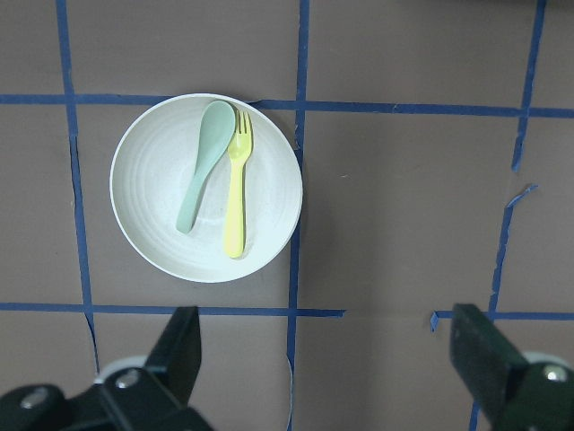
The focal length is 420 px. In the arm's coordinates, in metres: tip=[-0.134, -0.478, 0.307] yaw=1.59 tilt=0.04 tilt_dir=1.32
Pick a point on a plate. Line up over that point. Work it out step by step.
Plate: at (156, 153)
Where the gripper would land: (300, 192)
Error right in the picture ≈ -0.151 m
Error up in the picture ≈ 0.042 m
Picture right, in the arm's axes = (cos(yaw), sin(yaw)) = (cos(1.59), sin(1.59)) = (-0.019, 1.000)
Picture up, in the arm's axes = (-sin(yaw), cos(yaw)) = (-1.000, -0.019)
Move = error right × picture right + error up × picture up = -0.151 × (-0.019, 1.000) + 0.042 × (-1.000, -0.019) = (-0.039, -0.152) m
Target = tip + move = (-0.134, -0.478) + (-0.039, -0.152) = (-0.173, -0.630) m
Distance to move = √((-0.039)² + (-0.152)²) = 0.157 m
Lined up before moving (within 0.02 m)? 0.157 ≥ 0.02, so no
